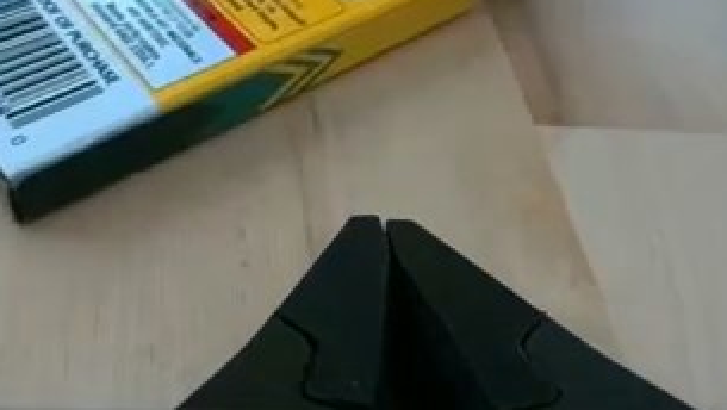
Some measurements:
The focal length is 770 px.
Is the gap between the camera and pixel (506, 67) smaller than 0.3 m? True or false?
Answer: True
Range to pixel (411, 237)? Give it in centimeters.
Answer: Roughly 9.8 cm
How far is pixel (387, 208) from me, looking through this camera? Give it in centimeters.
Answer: Roughly 10.7 cm
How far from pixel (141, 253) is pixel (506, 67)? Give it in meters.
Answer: Roughly 0.068 m
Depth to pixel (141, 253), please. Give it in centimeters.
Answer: Roughly 9.3 cm
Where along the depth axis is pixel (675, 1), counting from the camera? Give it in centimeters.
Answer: Roughly 15.7 cm
